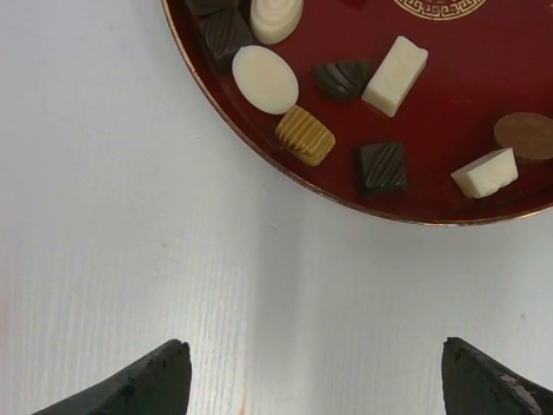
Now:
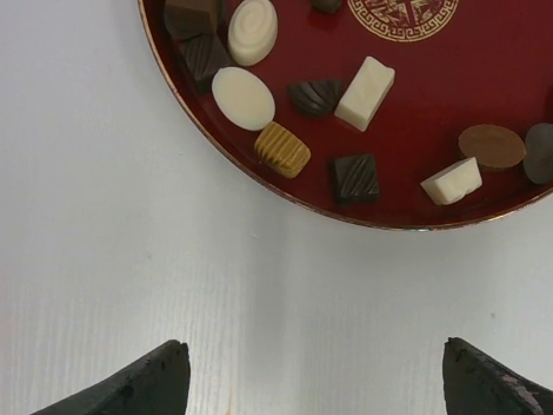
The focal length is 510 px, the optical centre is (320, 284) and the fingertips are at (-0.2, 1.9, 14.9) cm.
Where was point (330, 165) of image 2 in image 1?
[355, 153]
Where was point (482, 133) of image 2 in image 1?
[520, 122]
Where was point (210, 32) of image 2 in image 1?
[231, 7]
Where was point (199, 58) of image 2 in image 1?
[219, 35]
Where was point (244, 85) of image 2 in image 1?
[266, 65]
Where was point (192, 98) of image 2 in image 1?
[211, 78]
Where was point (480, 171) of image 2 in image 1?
[516, 163]
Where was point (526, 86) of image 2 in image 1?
out of view
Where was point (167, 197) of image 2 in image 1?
[183, 183]
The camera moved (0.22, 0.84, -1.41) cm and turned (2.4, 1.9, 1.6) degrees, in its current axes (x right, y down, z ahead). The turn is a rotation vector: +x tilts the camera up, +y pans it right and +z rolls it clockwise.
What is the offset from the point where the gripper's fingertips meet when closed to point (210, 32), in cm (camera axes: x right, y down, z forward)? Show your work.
Same point in image 1: (231, 7)
Lens distortion: small
With the camera's turn undone = (231, 7) rotated by (-2.4, -1.9, -1.6) degrees = (208, 35)
Shift in y = 35 − 32 = 3 px, too small to triangulate
Estimated depth ≈ 27.6 cm
Right of the camera = (x − centre x) × depth ÷ focal length = (210 − 320) × 27.6 ÷ 510 = -6.0 cm
Down from the camera = (y − centre y) × depth ÷ focal length = (32 − 284) × 27.6 ÷ 510 = -13.6 cm
From the fingertips = (right, down, depth) − fingertips = (-6.0, -13.6, 27.6) − (-0.2, 1.9, 14.9) = (-5.8, -15.5, 12.7) cm
Between the fingers? no
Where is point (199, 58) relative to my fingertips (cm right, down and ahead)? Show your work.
Same point in image 1: (219, 35)
Lens distortion: small
With the camera's turn undone = (219, 35) rotated by (-2.4, -1.9, -1.6) degrees = (197, 62)
Shift in y = 62 − 58 = 4 px, too small to triangulate
Estimated depth ≈ 27.8 cm
Right of the camera = (x − centre x) × depth ÷ focal length = (199 − 320) × 27.8 ÷ 510 = -6.6 cm
Down from the camera = (y − centre y) × depth ÷ focal length = (58 − 284) × 27.8 ÷ 510 = -12.3 cm
From the fingertips = (right, down, depth) − fingertips = (-6.6, -12.3, 27.8) − (-0.2, 1.9, 14.9) = (-6.4, -14.2, 12.9) cm
Between the fingers? no
